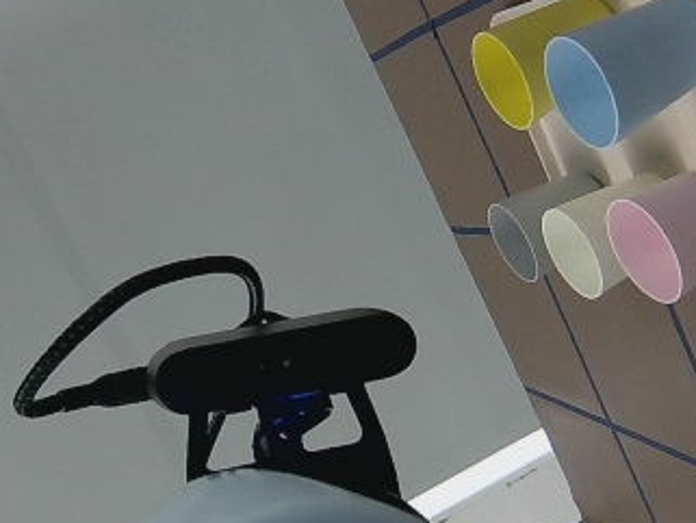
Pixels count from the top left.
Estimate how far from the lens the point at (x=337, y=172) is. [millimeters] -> ~2250 millimeters.
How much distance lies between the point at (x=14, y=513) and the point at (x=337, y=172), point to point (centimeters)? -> ~104.9 centimeters.
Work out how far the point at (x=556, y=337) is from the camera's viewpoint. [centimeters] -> ~117.9 centimeters.
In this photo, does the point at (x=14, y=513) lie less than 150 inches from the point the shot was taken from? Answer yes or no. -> Yes.
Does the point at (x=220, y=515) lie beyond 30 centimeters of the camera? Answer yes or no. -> No.
